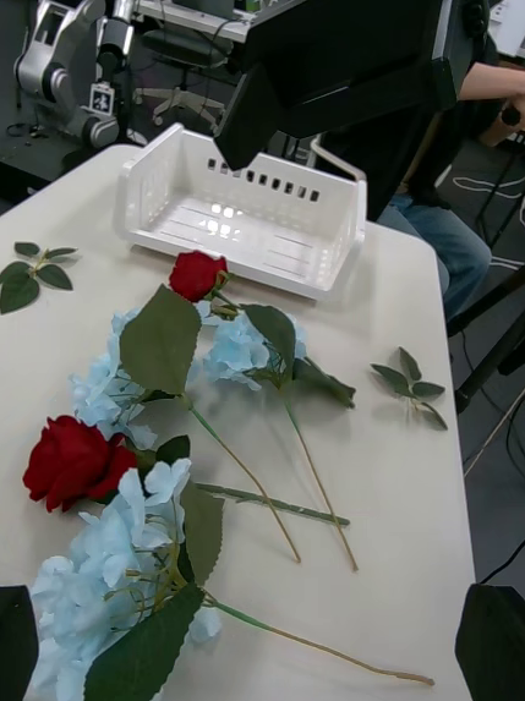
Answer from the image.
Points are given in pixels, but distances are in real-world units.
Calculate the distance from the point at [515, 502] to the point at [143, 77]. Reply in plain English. The Euclidean distance from the point at [515, 502] to the point at [143, 77] measures 3.66m.
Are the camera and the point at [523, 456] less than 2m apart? yes
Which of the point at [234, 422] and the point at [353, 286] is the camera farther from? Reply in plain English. Between the point at [234, 422] and the point at [353, 286], the object deeper in the scene is the point at [353, 286].
